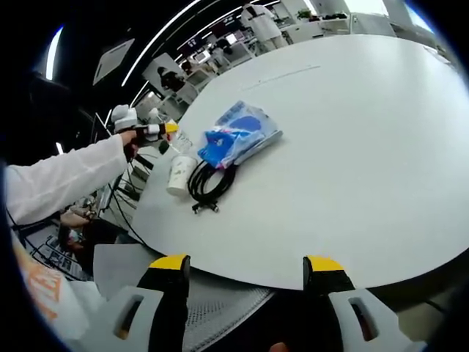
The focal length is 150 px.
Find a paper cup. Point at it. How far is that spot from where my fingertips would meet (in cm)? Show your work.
Where the fingertips would meet: at (257, 247), depth ≈ 12.8 cm
Paper cup: at (183, 164), depth ≈ 32.3 cm
Forward = object depth - fingertip depth = 32.3 - 12.8 = 19.5 cm
Right of the fingertips ≈ -14.6 cm
Down from the fingertips ≈ -9.8 cm
Straight-line distance = √(forward² + right² + down²) = √(19.5² + (-14.6)² + (-9.8)²) = 26.3 cm
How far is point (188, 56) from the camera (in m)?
2.553
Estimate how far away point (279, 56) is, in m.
0.578
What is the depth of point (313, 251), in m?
0.154
